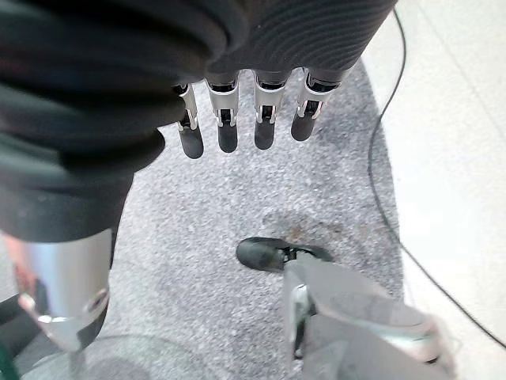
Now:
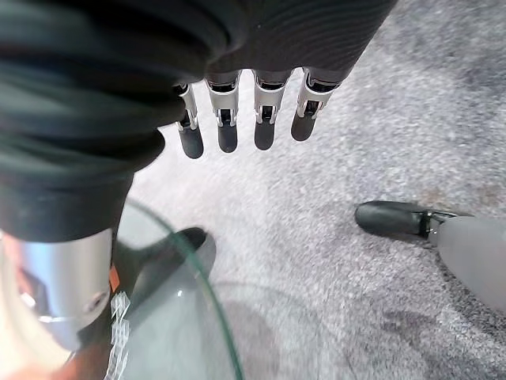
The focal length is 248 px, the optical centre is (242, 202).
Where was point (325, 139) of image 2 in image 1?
[210, 179]
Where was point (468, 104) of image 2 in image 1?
[319, 156]
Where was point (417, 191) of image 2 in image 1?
[284, 228]
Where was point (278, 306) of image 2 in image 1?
[164, 356]
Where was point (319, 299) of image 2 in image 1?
[204, 341]
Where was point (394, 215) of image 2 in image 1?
[266, 252]
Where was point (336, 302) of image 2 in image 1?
[221, 342]
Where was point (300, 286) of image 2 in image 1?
[187, 330]
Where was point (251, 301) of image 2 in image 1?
[134, 354]
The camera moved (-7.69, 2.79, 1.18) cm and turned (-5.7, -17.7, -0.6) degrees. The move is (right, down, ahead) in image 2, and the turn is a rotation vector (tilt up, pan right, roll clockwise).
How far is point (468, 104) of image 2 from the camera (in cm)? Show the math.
Same point in image 1: (319, 156)
Lens distortion: small
Corrected for the turn = (319, 156) rotated by (5.7, 17.7, 0.6) degrees = (420, 121)
Disparity in x = 420 - 468 = -48 px
Pixels from centre = 420 - 242 = 178 px
Depth = (focal length * move right - pixels from centre * move ahead) / disparity = (248 * (-7.69) - 178 * 1.18) / (-48) = (-1907.12 - 210.04) / (-48) = -2117.16 / (-48) = 44.1 cm
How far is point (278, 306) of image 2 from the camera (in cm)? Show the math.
Same point in image 1: (164, 356)
Lens distortion: small
Corrected for the turn = (164, 356) rotated by (5.7, 17.7, 0.6) degrees = (244, 317)
Disparity in x = 244 - 278 = -34 px
Pixels from centre = 244 - 242 = 2 px
Depth = (focal length * move right - pixels from centre * move ahead) / disparity = (248 * (-7.69) - 2 * 1.18) / (-34) = (-1907.12 - 2.36) / (-34) = -1909.48 / (-34) = 56.2 cm
